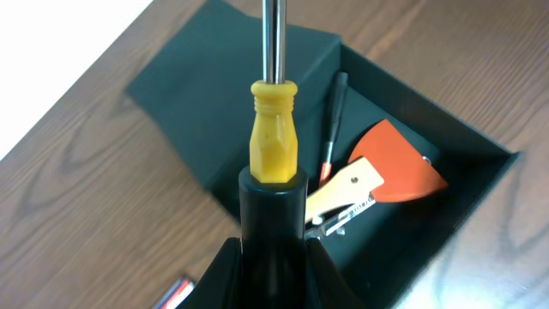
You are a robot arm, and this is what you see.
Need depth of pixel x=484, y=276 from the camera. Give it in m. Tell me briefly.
Roughly 0.271 meters.
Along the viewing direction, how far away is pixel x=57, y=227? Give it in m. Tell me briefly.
Estimated at 0.379 meters.
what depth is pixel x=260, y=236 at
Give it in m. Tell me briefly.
Somewhere near 0.078 meters.
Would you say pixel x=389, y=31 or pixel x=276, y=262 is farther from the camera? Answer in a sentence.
Pixel x=389, y=31, it's more distant.
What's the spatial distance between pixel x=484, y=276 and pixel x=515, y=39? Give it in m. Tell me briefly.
0.266 meters
